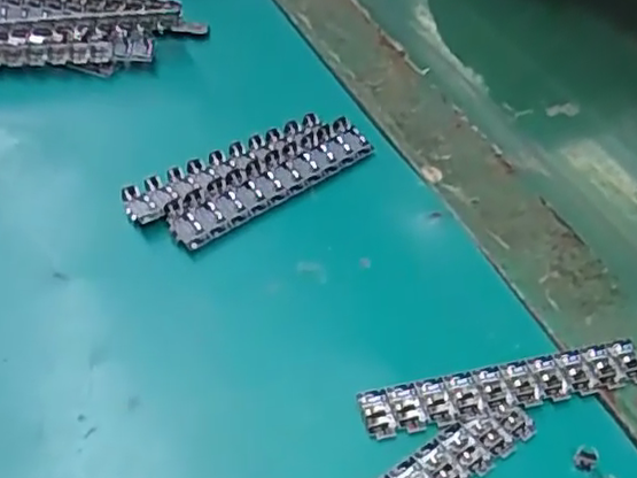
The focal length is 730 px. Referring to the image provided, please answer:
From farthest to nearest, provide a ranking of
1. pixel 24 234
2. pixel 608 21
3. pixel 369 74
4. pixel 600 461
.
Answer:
pixel 608 21 → pixel 369 74 → pixel 24 234 → pixel 600 461

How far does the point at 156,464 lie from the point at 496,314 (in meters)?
0.141

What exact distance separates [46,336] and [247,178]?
10.8 cm

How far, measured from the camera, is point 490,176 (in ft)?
1.156

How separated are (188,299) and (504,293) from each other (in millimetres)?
128

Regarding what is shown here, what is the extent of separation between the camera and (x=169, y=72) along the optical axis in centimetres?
41.3

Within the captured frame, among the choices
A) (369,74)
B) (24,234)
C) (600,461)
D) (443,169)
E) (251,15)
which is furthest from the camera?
(251,15)

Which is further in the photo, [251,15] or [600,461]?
[251,15]

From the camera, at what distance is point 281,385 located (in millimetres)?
263

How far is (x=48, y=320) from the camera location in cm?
28.1

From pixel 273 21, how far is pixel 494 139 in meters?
0.164

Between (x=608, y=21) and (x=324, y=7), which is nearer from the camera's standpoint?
(x=324, y=7)

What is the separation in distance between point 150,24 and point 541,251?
0.805 ft

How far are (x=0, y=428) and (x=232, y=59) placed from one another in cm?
25.8

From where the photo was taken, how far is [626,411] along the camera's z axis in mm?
259

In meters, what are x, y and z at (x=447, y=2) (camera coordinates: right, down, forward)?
(0.094, -0.172, 0.531)

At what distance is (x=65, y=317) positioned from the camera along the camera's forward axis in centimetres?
28.2

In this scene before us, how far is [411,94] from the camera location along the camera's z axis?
39.6cm

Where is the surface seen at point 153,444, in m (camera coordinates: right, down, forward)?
(-0.055, 0.068, 0.247)

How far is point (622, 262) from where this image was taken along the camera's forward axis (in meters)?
0.315

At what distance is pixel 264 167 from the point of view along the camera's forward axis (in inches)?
13.20

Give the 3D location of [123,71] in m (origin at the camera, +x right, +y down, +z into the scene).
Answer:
(-0.107, -0.091, 0.403)
